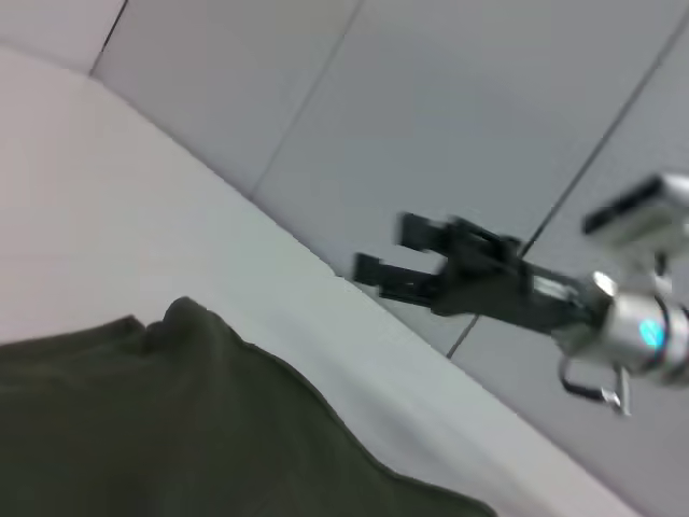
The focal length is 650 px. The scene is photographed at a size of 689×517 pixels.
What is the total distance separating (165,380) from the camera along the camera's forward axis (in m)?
0.41

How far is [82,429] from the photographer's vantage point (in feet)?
1.08

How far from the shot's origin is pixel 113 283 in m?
0.49

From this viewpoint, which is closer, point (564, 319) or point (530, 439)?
point (564, 319)

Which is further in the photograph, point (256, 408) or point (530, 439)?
point (530, 439)

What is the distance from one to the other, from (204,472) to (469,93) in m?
0.64

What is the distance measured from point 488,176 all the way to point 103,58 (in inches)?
26.53

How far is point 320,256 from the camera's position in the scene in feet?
3.08

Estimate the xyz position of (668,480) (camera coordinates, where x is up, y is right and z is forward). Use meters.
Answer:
(-0.248, 0.376, 0.752)

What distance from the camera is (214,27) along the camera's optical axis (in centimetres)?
101.4

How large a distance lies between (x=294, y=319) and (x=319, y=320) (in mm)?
47

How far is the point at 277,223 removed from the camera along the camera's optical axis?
96.4 centimetres

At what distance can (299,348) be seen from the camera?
58.9 cm

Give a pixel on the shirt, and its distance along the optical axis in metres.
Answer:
(162, 421), 0.372 metres

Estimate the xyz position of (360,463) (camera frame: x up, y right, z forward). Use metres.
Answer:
(-0.139, 0.016, 0.456)

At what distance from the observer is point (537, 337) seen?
31.96 inches

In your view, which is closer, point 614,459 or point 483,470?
point 483,470

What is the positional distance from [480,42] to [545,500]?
1.805ft
